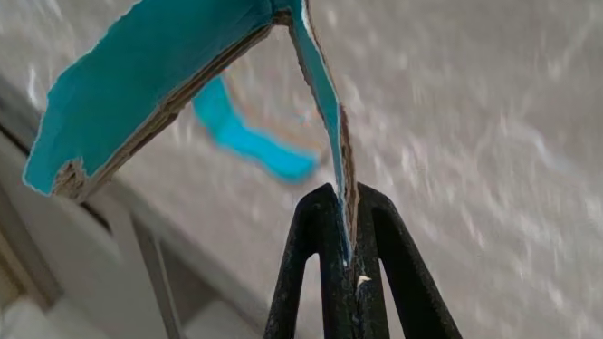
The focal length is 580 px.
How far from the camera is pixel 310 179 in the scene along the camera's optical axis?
1.224ft

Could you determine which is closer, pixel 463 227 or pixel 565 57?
pixel 463 227

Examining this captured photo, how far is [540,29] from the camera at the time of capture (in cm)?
49.0

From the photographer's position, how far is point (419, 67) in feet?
1.47

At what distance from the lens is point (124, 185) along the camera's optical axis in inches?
14.24

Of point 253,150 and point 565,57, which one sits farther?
point 565,57

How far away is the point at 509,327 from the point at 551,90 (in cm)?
20.6

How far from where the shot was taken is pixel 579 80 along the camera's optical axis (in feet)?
1.49

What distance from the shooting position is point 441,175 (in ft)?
1.25

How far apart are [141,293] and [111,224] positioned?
0.13 metres

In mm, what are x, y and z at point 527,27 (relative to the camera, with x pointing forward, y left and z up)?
(489, -184, 114)

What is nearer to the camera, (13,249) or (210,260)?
(210,260)

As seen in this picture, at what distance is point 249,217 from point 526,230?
0.17 meters

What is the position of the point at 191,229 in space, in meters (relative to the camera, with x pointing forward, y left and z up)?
(0.342, 0.064, -0.036)

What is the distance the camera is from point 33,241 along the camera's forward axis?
107.7cm

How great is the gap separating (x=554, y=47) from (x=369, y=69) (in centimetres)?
15.6

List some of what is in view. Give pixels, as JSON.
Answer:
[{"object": "folded cardboard scrap", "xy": [183, 66]}]

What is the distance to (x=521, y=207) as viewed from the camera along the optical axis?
0.37m
